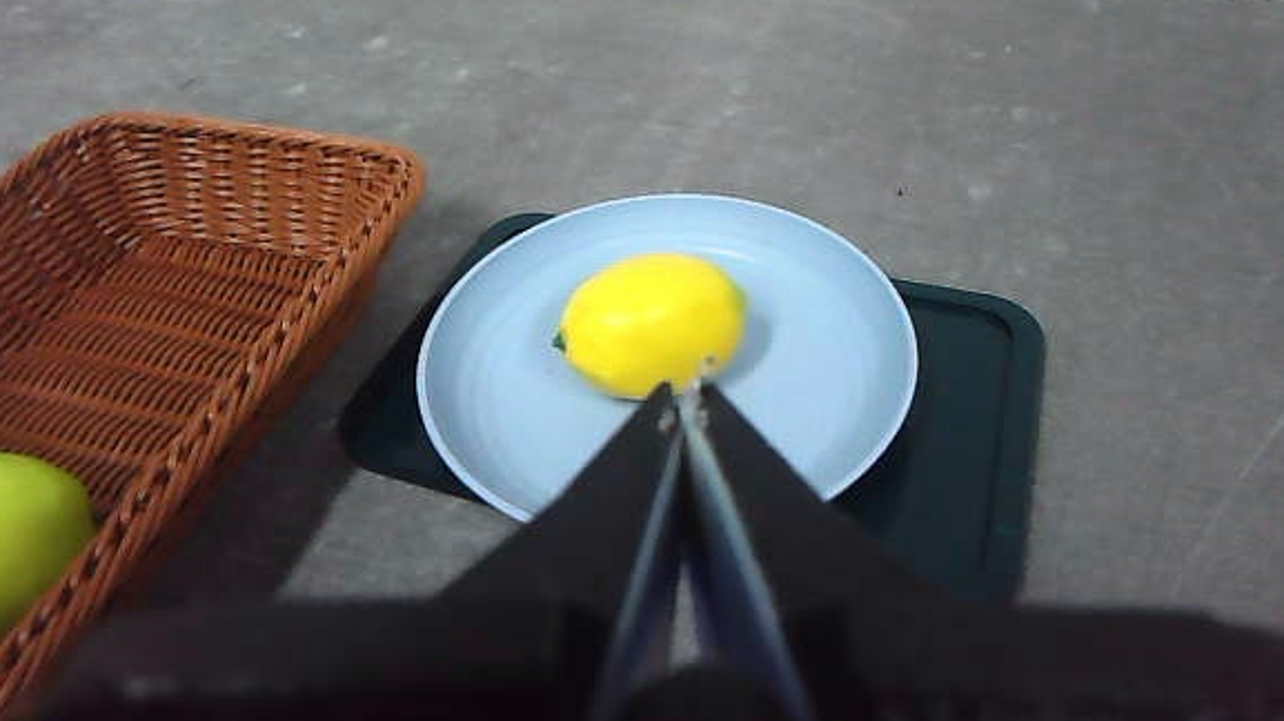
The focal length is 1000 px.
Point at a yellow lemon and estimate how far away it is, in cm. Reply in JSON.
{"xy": [650, 319], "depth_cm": 37.7}
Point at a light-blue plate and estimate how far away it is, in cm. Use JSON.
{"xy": [846, 328], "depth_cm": 42.5}
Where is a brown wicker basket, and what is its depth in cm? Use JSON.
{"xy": [154, 283], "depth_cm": 47.6}
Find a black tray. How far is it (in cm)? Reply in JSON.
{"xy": [969, 419], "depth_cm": 39.8}
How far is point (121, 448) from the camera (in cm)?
39.6
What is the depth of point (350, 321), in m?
0.447
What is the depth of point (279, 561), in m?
0.364
